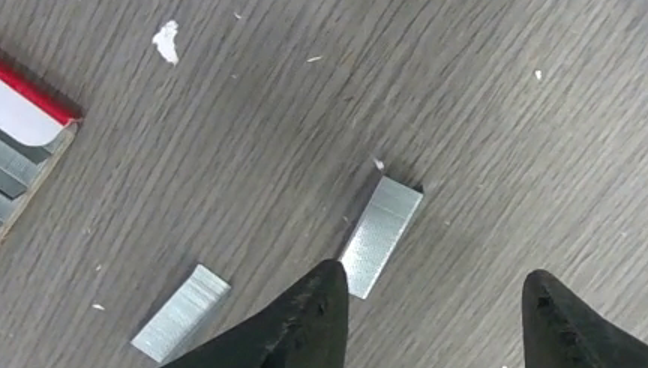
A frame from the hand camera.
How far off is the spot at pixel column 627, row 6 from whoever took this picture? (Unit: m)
Approx. 0.158 meters

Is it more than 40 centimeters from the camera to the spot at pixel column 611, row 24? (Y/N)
N

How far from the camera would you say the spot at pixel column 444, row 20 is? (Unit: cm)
Approx. 16.5 centimeters

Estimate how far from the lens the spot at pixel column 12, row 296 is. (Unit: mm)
Approx. 206 millimeters

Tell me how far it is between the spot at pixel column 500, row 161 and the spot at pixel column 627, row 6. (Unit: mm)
Approx. 52 millimeters

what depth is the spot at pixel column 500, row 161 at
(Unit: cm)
Approx. 17.5 centimeters

